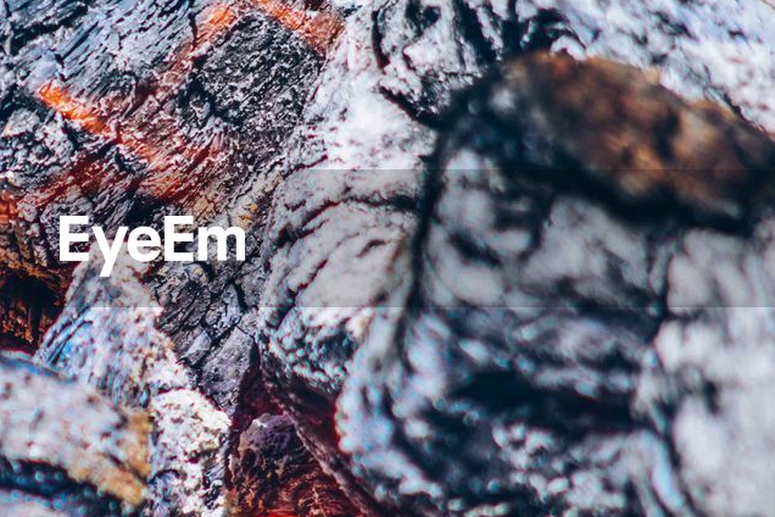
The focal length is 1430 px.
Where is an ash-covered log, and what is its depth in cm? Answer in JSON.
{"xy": [520, 4], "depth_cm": 24.2}
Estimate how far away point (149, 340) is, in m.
0.271
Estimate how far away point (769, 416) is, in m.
0.188
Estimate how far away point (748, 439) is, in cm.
18.8
